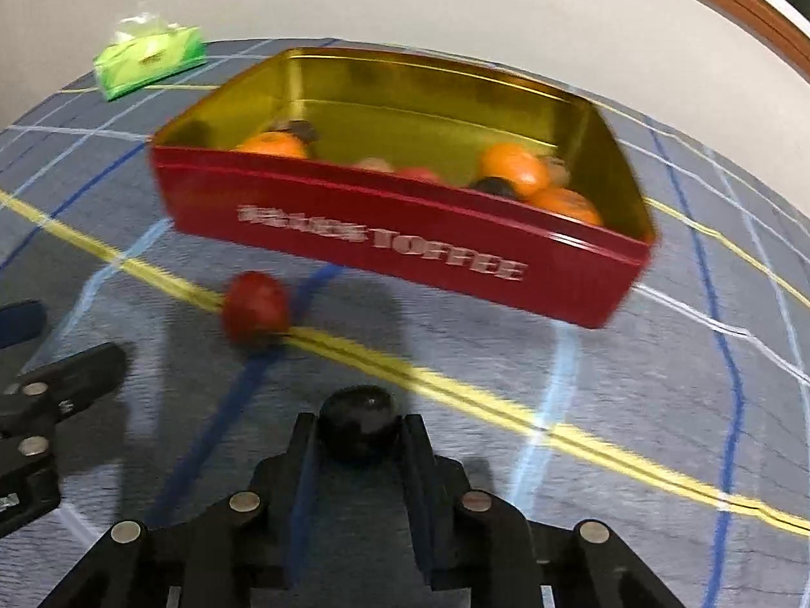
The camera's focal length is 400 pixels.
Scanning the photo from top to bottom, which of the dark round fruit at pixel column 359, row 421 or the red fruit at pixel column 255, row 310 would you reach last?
the dark round fruit
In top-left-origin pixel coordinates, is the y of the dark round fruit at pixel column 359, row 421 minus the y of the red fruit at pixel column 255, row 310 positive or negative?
positive
